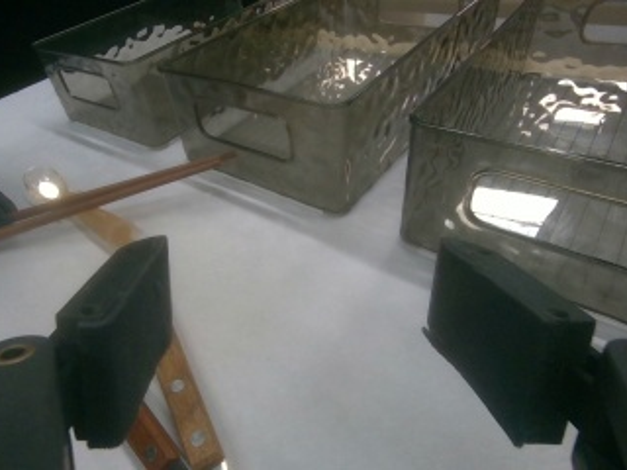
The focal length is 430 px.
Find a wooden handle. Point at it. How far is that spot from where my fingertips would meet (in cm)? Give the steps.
Where the fingertips would meet: at (295, 260), depth: about 11.2 cm
Wooden handle: at (194, 425), depth: about 17.1 cm
Ahead = object depth - fingertip depth = 17.1 - 11.2 = 5.9 cm
Right of the fingertips: about -3.6 cm
Down from the fingertips: about 7.0 cm
Straight-line distance = sqrt(ahead^2 + right^2 + down^2) = sqrt(5.9^2 + (-3.6)^2 + 7.0^2) = 9.8 cm
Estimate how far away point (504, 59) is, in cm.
30.1
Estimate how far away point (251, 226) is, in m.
0.278
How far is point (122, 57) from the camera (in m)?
0.463
